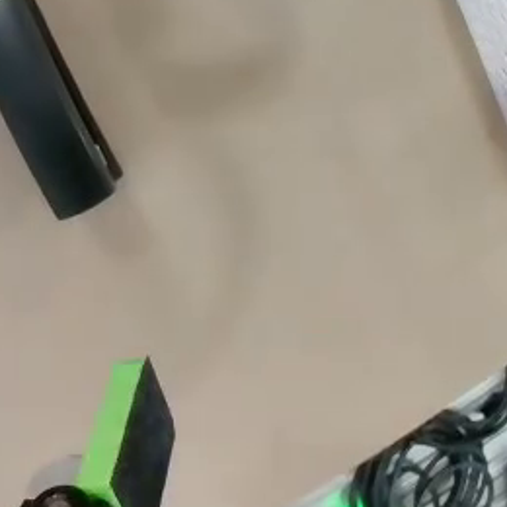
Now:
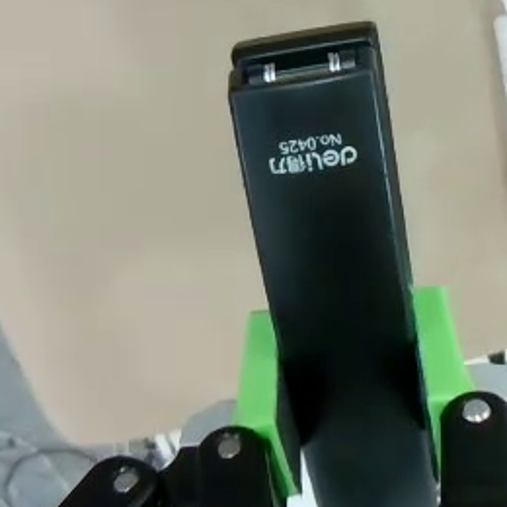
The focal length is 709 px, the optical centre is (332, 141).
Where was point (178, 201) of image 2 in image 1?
[70, 297]
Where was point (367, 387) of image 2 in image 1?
moved
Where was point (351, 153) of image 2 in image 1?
moved
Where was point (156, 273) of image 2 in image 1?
[74, 399]
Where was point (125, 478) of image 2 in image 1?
on the gripper
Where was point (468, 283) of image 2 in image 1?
[478, 281]
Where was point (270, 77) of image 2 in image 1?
moved
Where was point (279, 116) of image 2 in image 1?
moved
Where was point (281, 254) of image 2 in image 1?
moved
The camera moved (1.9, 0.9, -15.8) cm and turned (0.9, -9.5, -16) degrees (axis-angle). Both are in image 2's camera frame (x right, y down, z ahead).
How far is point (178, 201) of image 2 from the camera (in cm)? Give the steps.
In image 1: (70, 297)
Lens distortion: too large to triangulate
Depth ≈ 52.2 cm
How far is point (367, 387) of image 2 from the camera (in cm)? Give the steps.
In image 1: it moved, so can't triangulate
Depth ≈ 13.1 cm
